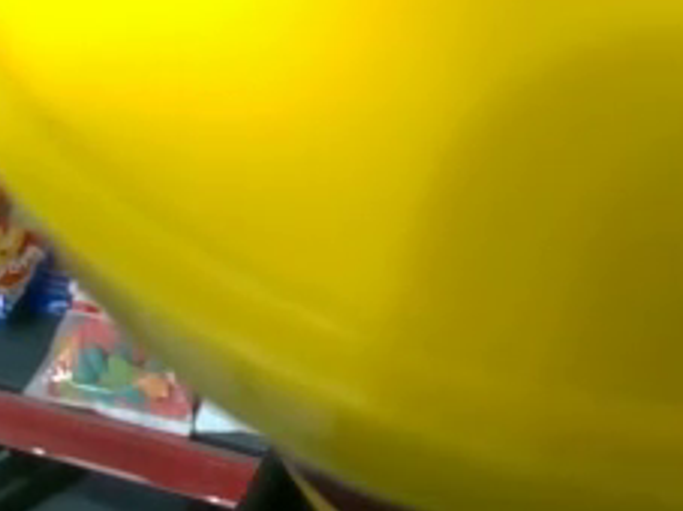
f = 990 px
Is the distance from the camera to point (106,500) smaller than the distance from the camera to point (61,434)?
no
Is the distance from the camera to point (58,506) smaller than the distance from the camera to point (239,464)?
no
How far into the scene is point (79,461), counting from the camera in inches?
29.9
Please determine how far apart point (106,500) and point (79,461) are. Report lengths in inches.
16.3
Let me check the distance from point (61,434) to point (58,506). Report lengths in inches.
17.5
